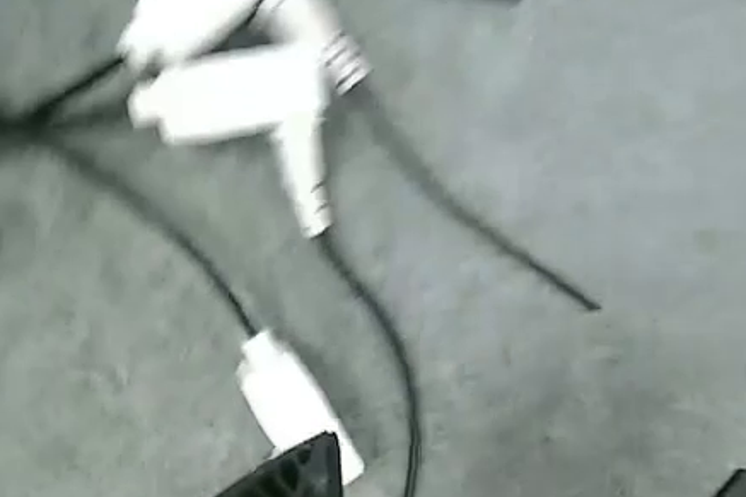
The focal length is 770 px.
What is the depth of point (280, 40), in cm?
25.4
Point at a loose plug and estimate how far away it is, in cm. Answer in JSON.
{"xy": [285, 393], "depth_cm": 26.3}
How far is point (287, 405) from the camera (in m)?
0.264
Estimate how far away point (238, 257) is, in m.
0.265
